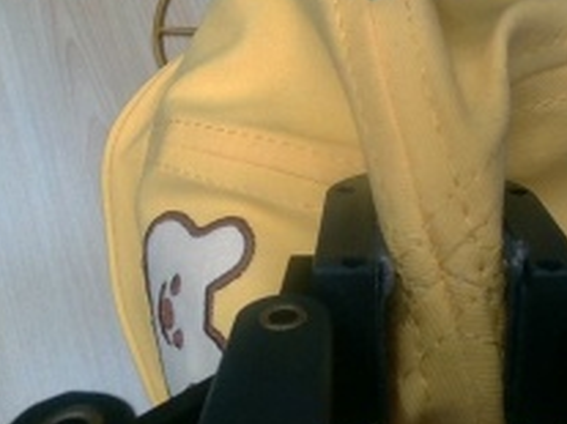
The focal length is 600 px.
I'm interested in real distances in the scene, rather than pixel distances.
The estimated distance from the spot at pixel (80, 187) to the spot at pixel (261, 192) is 301mm.
The spot at pixel (258, 121) is at a depth of 134mm.
The direct distance between the spot at pixel (258, 121) and the spot at pixel (294, 181) works out to 16mm.
distance from the spot at pixel (412, 17) to the spot at pixel (294, 108) is roughly 46mm
Of the two, the spot at pixel (412, 17) and the spot at pixel (80, 187), the farther is the spot at pixel (80, 187).
The image puts the spot at pixel (327, 132) at a depth of 128mm.
